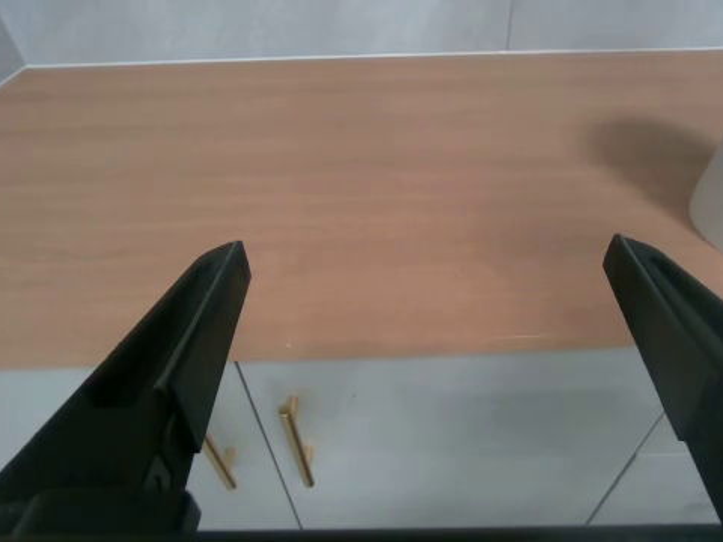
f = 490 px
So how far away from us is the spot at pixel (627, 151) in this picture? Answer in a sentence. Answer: From where the picture was taken, the spot at pixel (627, 151) is about 56.7 centimetres away.
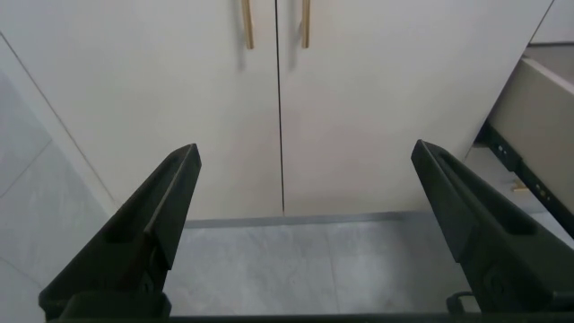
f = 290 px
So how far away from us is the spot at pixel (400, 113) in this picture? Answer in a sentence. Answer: From where the picture was taken, the spot at pixel (400, 113) is about 56.7 centimetres away.
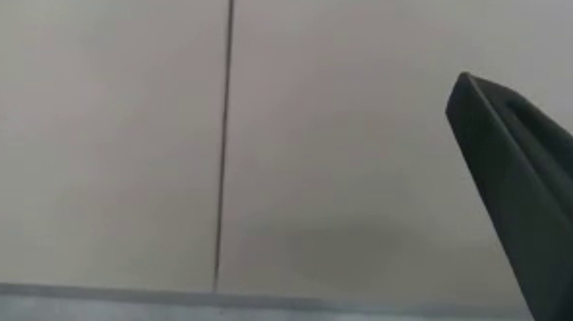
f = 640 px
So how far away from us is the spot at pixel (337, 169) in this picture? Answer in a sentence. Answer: From where the picture was taken, the spot at pixel (337, 169) is about 59.1 centimetres away.
